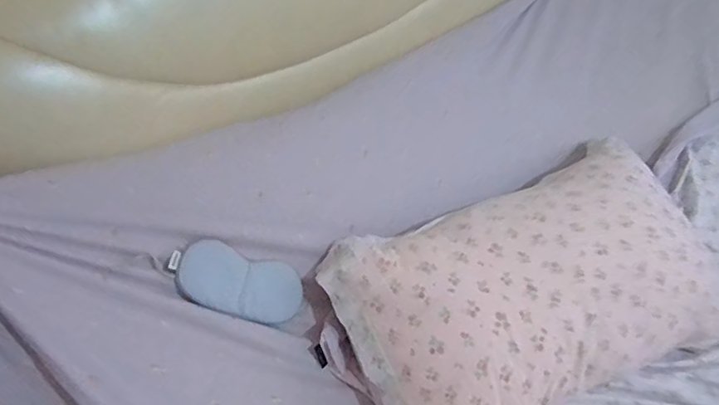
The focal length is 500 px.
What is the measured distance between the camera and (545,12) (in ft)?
3.90

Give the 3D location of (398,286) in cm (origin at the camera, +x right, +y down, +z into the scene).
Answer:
(5.6, 12.0, 71.3)

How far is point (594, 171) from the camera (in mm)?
868

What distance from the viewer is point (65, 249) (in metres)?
0.62

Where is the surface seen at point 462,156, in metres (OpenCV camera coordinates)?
(0.199, -0.089, 0.972)

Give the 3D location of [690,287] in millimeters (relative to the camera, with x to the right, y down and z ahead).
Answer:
(509, 131, 772)

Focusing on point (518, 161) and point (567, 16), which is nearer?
point (518, 161)

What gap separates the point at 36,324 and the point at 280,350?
12.26 inches

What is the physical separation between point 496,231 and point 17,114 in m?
0.71

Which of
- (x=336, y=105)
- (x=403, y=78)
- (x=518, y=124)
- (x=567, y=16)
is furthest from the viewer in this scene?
(x=567, y=16)

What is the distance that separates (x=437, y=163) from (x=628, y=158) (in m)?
0.34

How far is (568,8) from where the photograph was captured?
1.21 m

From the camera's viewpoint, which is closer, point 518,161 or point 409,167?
point 409,167

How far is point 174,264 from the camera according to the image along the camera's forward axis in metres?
0.69

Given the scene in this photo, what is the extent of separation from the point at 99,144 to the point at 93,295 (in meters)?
0.24

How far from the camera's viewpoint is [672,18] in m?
1.23

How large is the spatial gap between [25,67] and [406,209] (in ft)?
1.99

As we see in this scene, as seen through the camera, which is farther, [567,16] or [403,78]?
[567,16]

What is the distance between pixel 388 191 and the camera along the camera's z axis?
34.46 inches

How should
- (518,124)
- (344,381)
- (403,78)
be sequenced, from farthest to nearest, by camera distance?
(518,124) → (403,78) → (344,381)

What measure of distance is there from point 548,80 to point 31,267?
103.6 centimetres

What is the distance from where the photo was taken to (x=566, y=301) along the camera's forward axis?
0.71m

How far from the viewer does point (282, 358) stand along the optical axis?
0.74 metres
